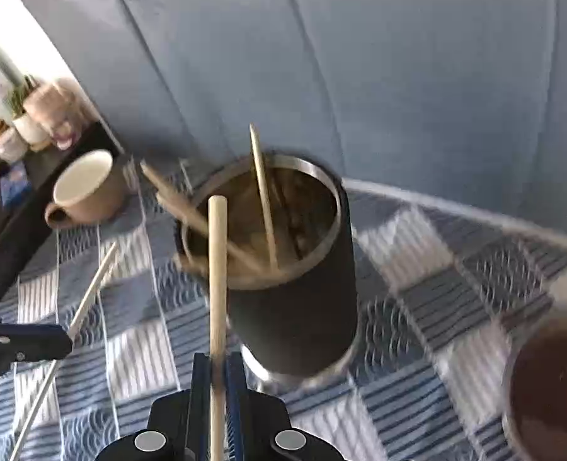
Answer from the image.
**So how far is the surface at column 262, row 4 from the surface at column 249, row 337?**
26.8 centimetres

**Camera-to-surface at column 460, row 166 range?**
34.2 centimetres

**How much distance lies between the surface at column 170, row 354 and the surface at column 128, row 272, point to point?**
12.9 centimetres

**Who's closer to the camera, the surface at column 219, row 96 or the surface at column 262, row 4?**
The surface at column 262, row 4

